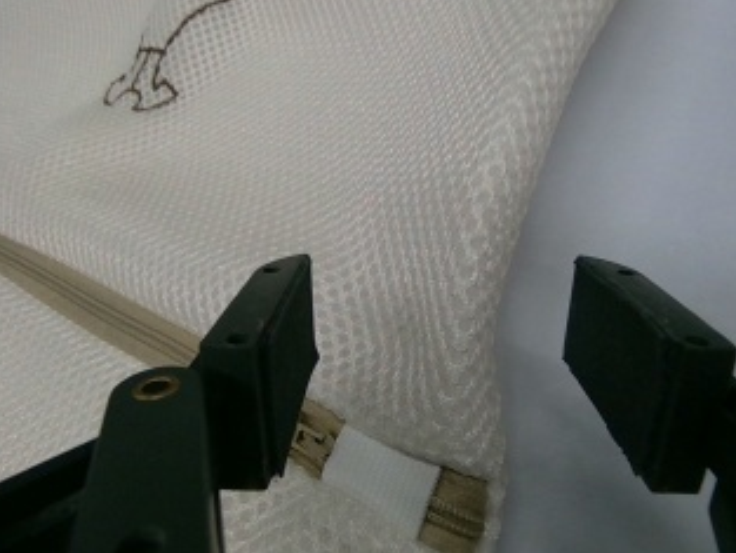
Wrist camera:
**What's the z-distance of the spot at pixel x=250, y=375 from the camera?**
approx. 6.9 centimetres

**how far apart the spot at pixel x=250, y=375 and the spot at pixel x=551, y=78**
approx. 9.4 centimetres

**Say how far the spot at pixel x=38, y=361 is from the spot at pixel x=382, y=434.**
approx. 13.0 centimetres

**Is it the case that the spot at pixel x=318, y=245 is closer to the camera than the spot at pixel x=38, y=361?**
yes

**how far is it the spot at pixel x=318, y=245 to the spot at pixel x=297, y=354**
approx. 6.6 centimetres

